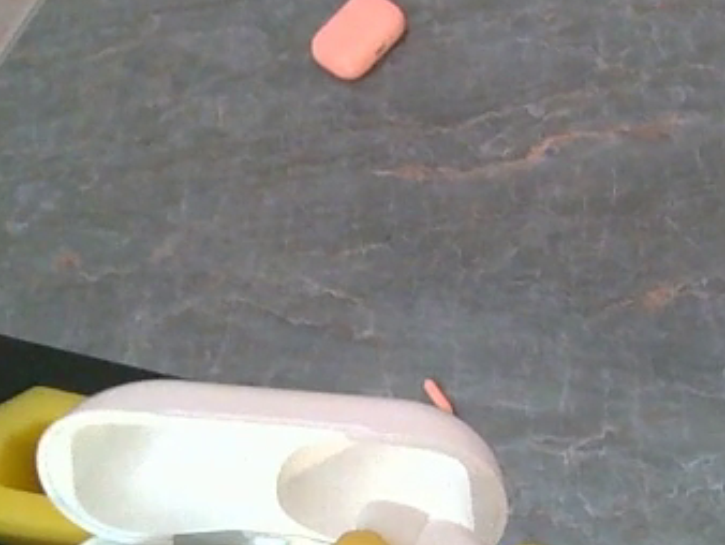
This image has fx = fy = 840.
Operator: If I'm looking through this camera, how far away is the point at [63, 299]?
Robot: 56.1 cm
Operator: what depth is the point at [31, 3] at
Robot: 72.2 cm
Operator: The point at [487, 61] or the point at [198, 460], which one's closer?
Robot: the point at [198, 460]
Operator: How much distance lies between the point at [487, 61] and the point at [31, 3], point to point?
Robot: 41.5 cm
